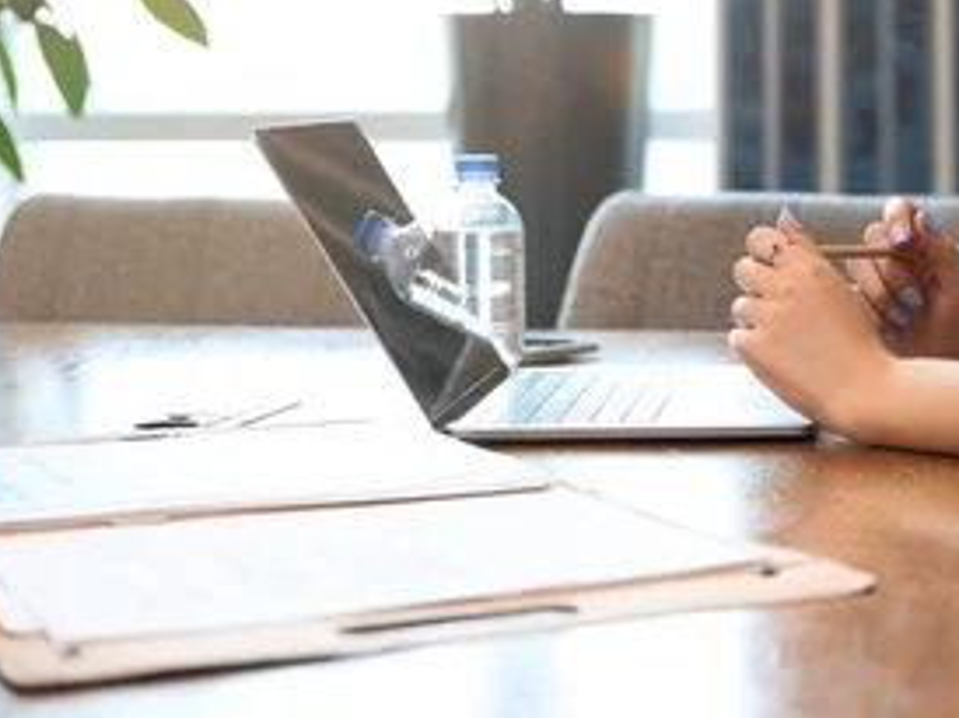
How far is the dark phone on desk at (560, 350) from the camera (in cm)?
173.3
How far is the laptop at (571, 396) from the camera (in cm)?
141.5
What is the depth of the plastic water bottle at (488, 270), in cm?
215.2
